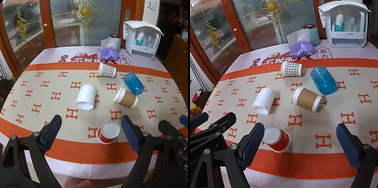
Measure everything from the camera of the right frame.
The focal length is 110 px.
Operator: What would you say the width of the checked cup seen at (291, 69) is? Report lengths in cm.
Robot: Around 6.3 cm
Operator: How far is the checked cup seen at (291, 69) located from the white cup seen at (263, 102)? Report lengths in cm.
Robot: Around 19.3 cm
Operator: What's the range from the camera to the blue plastic cup seen at (323, 80)? Report lengths in cm.
Robot: Around 37.6 cm
Operator: Length of the checked cup seen at (291, 69) (longest side)? Report lengths in cm.
Robot: Around 9.6 cm
